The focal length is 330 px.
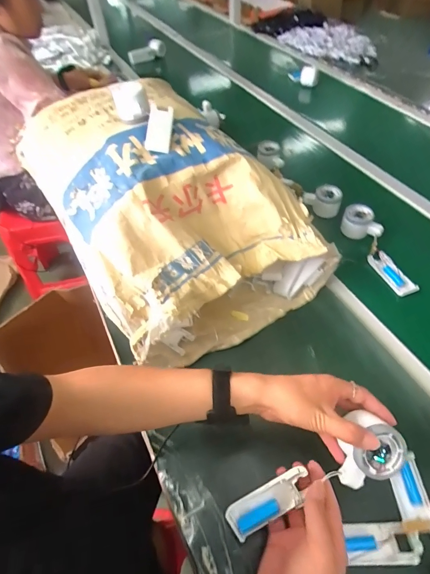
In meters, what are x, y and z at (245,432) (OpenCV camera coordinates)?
(0.048, 0.225, 0.511)

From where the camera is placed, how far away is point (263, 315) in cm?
62.0

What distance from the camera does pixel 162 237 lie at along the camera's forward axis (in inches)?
20.82

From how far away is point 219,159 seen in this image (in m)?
0.58

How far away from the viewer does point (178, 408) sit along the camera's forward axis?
0.38 m

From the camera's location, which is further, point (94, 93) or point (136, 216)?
point (94, 93)

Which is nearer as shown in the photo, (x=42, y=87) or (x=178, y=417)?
(x=178, y=417)

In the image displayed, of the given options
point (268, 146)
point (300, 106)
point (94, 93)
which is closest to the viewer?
point (94, 93)

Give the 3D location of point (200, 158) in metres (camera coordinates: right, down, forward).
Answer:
(-0.025, -0.226, 0.579)

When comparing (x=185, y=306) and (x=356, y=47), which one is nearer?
(x=185, y=306)

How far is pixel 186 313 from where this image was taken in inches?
19.26

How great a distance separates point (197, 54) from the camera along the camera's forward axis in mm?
1904

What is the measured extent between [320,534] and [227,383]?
17.3 centimetres

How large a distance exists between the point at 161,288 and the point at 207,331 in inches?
5.91

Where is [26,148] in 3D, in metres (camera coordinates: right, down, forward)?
(-0.480, -0.352, 0.840)

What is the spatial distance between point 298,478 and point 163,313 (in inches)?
10.74

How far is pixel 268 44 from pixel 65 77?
1106 millimetres

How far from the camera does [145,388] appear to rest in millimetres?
382

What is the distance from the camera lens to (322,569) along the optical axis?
1.037ft

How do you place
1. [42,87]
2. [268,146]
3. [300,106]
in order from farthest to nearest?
[300,106], [42,87], [268,146]

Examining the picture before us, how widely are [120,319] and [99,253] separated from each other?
0.369 feet

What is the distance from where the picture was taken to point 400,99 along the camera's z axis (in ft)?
3.88

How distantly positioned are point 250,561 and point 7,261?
6.957 ft
